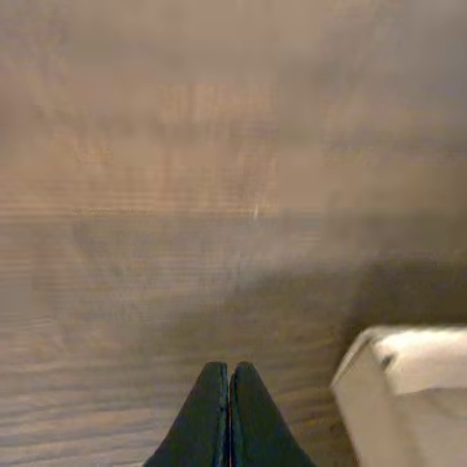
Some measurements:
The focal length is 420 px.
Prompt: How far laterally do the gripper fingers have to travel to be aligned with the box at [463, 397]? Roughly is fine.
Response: Right: 0.11 m

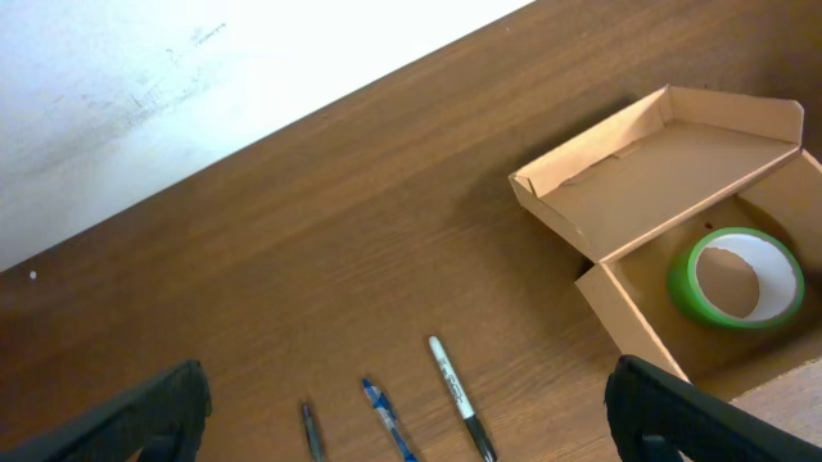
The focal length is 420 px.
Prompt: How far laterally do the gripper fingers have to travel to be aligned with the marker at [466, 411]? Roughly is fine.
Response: Right: 0.05 m

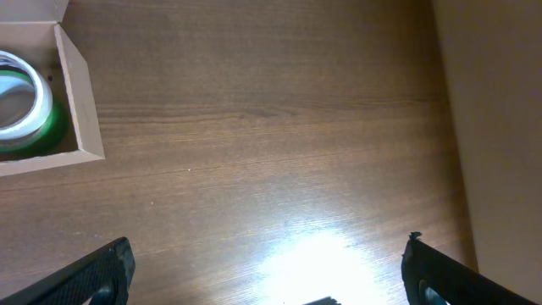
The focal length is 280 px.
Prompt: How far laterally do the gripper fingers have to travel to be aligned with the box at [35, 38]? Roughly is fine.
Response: Left: 0.26 m

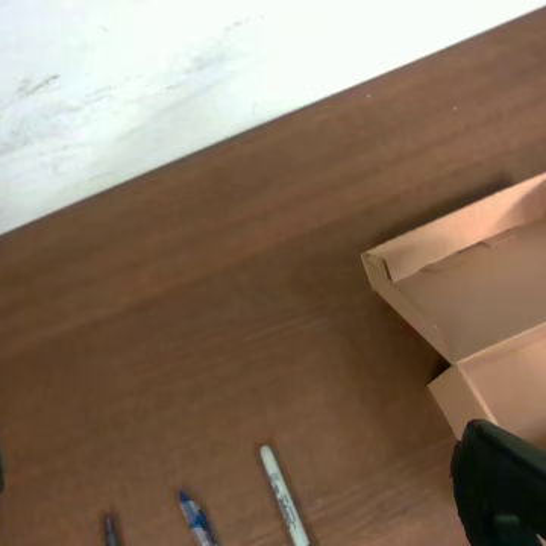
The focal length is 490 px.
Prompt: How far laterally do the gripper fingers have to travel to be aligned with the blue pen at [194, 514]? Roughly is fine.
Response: Left: 0.03 m

